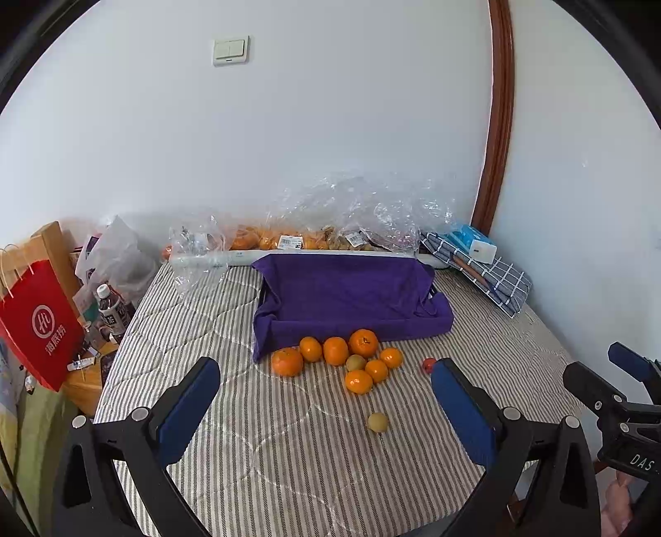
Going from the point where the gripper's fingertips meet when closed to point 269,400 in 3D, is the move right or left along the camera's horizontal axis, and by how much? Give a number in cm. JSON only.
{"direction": "left", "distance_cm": 7.2}

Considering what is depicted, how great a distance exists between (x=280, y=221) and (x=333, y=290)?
0.826 feet

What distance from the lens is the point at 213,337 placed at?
0.373 metres

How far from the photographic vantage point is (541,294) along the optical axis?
1.758 ft

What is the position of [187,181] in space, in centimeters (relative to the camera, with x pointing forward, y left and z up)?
(55.0, 35.9, 27.2)

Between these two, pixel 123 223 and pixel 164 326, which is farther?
pixel 123 223

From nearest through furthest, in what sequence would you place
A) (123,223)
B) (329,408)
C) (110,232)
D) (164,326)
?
(329,408) → (164,326) → (110,232) → (123,223)

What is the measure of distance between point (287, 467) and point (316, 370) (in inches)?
5.77

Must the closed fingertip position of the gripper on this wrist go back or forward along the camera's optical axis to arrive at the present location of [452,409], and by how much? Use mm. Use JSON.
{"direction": "back", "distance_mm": 44}

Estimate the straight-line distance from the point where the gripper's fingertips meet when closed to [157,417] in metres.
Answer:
0.089

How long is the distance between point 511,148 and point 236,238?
86.7 cm

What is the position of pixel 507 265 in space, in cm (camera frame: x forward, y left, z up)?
(60.0, -52.7, 6.2)

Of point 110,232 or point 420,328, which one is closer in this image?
point 420,328

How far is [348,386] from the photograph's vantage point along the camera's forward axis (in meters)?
0.311

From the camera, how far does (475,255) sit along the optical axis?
582mm

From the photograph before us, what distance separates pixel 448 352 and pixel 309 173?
0.521 m

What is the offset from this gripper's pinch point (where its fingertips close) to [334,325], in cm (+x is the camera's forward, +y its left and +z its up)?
(24.3, -1.2, -2.3)

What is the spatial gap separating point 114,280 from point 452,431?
29.75 inches

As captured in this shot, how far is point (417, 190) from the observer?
1.738 feet

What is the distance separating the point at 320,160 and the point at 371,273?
1.045ft

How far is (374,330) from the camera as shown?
1.252ft

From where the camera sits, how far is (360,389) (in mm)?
305

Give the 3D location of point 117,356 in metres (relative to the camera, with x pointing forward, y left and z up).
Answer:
(0.307, 0.347, -0.116)

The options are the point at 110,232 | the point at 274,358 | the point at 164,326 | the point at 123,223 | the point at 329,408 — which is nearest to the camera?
the point at 329,408

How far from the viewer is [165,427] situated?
6.0 centimetres

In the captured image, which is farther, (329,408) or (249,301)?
(249,301)

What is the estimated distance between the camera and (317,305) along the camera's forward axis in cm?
45.1
